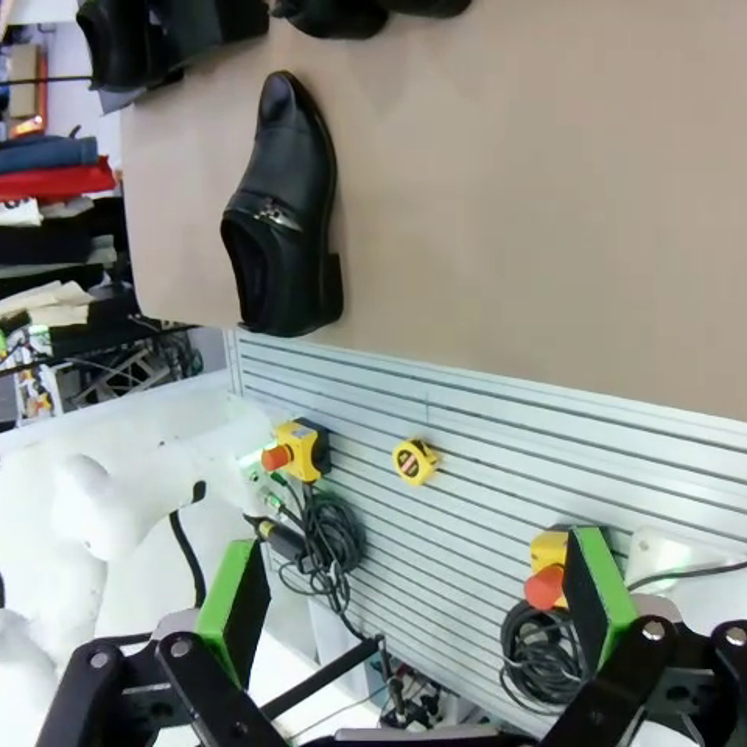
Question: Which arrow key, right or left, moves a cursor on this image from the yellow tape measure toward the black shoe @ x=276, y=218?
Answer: left

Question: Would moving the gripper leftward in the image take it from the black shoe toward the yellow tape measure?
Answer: no

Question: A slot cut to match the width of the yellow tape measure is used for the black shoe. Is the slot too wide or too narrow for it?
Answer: too narrow

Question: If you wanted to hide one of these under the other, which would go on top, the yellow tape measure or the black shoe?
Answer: the black shoe

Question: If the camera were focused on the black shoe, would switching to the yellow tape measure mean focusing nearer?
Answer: no

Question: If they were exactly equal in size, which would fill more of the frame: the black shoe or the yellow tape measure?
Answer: the black shoe

